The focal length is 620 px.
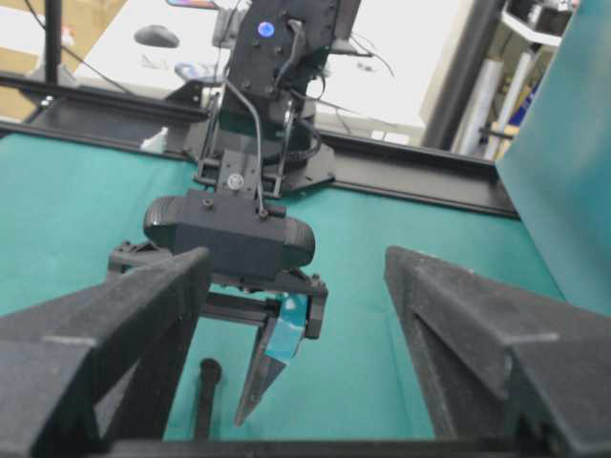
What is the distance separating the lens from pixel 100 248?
1.969 feet

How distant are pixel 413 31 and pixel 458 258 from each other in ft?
6.304

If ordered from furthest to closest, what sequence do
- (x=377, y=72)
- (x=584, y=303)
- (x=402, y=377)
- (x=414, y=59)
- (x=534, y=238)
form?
(x=414, y=59), (x=377, y=72), (x=534, y=238), (x=584, y=303), (x=402, y=377)

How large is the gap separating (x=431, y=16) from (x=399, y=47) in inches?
6.94

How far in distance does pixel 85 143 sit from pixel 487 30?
86.40 inches

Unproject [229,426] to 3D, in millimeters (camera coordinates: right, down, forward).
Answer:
(-55, 140, 459)

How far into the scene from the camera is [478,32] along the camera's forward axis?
100.58 inches

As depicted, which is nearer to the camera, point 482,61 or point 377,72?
point 377,72

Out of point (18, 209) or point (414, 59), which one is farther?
point (414, 59)

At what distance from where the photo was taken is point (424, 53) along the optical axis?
8.293ft

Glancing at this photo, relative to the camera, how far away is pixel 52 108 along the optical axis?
32.46 inches

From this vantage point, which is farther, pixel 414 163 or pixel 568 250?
pixel 414 163

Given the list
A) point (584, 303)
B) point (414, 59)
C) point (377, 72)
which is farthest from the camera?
point (414, 59)

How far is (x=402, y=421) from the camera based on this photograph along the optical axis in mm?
502

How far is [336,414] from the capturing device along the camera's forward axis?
1.618ft

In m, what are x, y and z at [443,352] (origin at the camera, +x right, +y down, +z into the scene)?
(0.028, 0.023, 0.122)

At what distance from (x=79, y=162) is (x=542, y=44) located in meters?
2.084

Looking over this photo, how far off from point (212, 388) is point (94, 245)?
0.210m

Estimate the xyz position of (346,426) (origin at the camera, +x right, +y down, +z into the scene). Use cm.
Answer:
(3.3, 14.7, 48.4)

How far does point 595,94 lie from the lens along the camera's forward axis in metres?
0.730

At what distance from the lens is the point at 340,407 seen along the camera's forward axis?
50.0 cm

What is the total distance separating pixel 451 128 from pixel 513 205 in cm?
195.3

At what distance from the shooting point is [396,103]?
1280 millimetres
